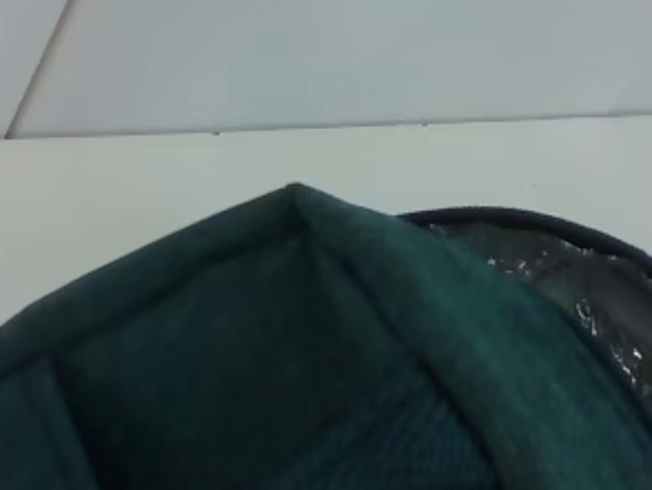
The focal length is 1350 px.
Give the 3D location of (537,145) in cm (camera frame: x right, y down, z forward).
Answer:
(10.9, -5.1, 71.1)

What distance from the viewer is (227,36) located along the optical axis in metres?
0.52

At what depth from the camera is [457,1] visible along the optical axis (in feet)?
1.93

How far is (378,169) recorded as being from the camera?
2.029 feet

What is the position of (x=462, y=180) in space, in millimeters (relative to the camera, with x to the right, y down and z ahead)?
(65, -30, 651)

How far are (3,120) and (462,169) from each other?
0.806ft

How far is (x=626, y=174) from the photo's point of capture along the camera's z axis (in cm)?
74.1

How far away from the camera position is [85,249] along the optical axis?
48.4cm

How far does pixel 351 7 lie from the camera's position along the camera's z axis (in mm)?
551

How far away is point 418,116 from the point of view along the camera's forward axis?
65.3 cm

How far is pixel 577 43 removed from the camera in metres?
0.68

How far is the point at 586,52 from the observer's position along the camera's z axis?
0.69m

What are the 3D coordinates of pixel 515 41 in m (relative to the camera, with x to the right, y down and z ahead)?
(0.088, -0.094, 0.644)
